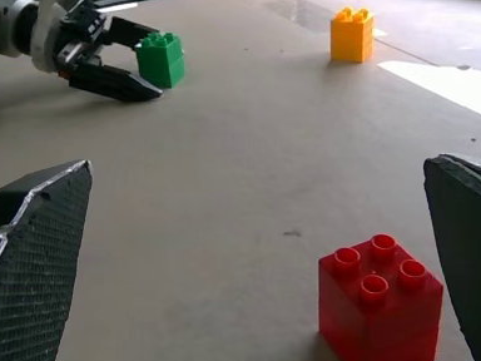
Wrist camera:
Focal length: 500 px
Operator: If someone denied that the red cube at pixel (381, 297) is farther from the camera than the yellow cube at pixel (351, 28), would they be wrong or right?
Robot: right
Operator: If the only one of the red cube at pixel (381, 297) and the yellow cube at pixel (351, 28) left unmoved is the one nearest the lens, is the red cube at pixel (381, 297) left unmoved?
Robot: yes
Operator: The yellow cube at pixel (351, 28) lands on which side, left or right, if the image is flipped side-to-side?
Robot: left
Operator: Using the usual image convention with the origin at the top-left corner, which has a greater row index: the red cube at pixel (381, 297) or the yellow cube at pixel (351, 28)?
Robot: the red cube
